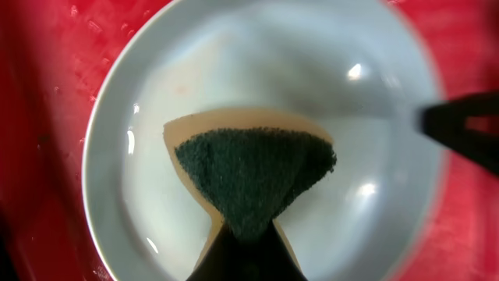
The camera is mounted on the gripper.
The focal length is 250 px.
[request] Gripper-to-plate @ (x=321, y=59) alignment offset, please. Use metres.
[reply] right: 0.040 metres; up: 0.051 metres
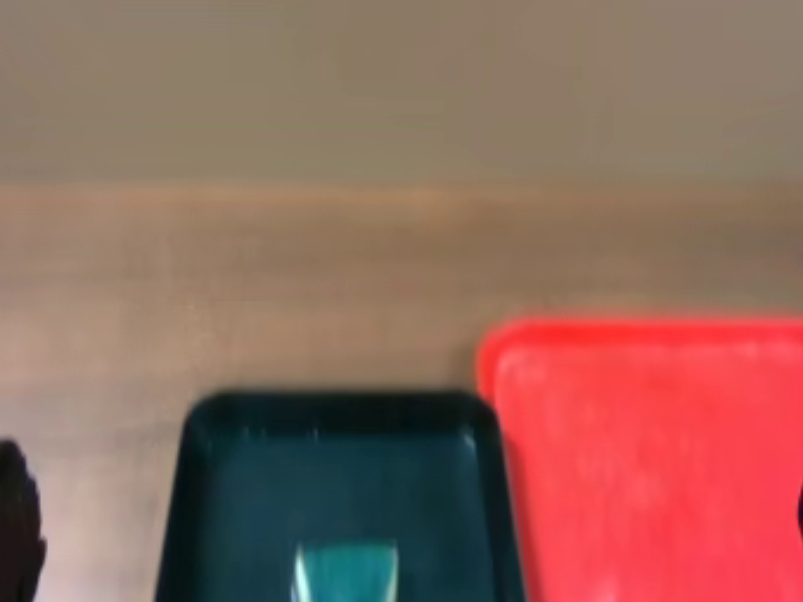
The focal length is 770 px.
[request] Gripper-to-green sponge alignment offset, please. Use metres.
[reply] left: 0.040 metres; down: 0.271 metres
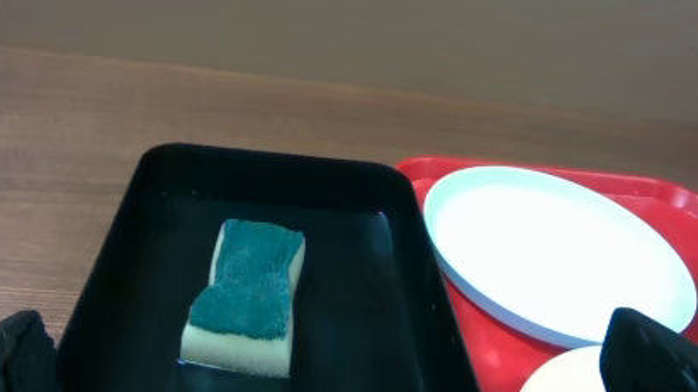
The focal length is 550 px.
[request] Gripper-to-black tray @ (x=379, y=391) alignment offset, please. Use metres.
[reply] right: 0.027 metres; down: 0.166 metres
